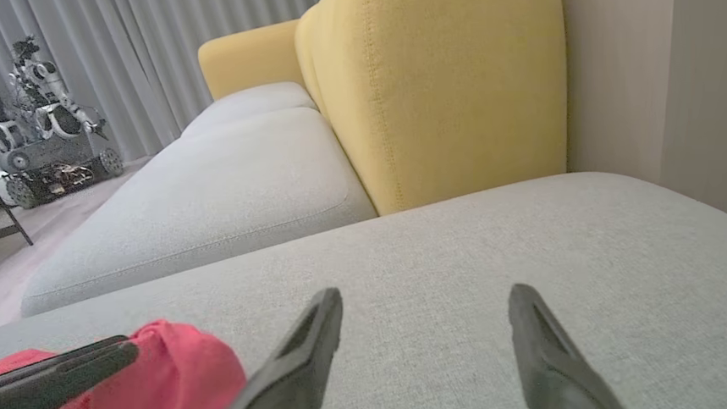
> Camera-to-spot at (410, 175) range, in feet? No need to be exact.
2 ft.
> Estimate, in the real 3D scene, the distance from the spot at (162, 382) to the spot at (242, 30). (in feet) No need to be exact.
12 ft.
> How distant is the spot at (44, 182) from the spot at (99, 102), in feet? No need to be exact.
3 ft.
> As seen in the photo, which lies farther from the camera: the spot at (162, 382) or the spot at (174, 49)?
The spot at (174, 49).
